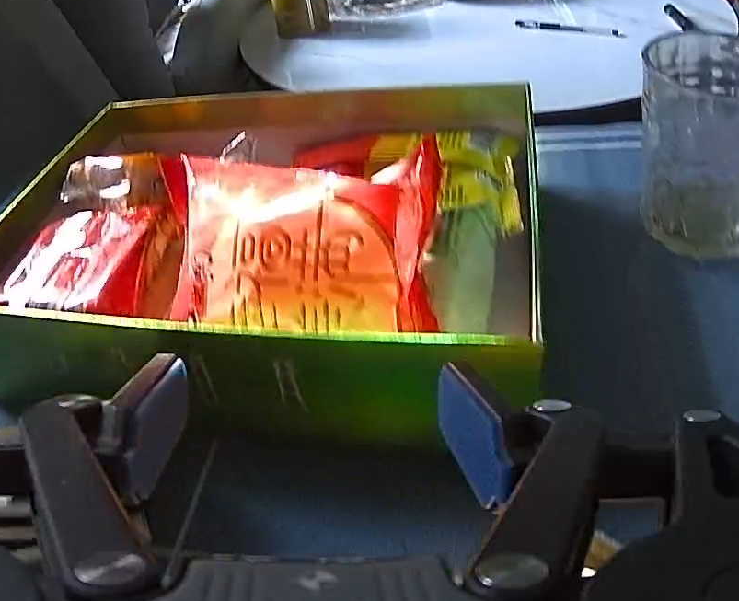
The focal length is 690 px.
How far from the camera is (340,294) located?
0.230 m

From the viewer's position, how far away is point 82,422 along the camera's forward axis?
3.58 inches

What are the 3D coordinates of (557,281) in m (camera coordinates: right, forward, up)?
(0.089, 0.317, 0.008)

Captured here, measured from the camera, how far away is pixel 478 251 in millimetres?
289

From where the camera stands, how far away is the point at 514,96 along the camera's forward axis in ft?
1.130

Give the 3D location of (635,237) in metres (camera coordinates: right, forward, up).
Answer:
(0.136, 0.331, 0.029)

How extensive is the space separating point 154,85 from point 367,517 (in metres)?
0.575

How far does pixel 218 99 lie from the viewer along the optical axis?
37.6 cm

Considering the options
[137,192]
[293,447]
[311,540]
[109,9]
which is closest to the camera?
[311,540]

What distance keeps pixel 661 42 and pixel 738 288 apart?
4.90 inches

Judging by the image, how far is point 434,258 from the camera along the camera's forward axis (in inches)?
10.69

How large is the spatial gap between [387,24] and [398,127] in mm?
570

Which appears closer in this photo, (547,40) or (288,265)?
(288,265)

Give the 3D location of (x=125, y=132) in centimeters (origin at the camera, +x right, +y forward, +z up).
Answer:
(-15.2, 39.8, 10.2)

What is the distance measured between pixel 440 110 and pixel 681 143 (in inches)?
5.26

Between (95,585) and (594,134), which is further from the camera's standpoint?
(594,134)

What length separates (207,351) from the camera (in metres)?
0.233

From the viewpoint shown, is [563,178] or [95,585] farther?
[563,178]

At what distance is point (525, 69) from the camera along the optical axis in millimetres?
709

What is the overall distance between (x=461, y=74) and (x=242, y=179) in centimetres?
53.0

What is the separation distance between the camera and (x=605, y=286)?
1.012 ft

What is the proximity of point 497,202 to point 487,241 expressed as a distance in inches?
1.08

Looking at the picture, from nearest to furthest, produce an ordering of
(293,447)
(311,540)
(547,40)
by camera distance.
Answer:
(311,540) → (293,447) → (547,40)
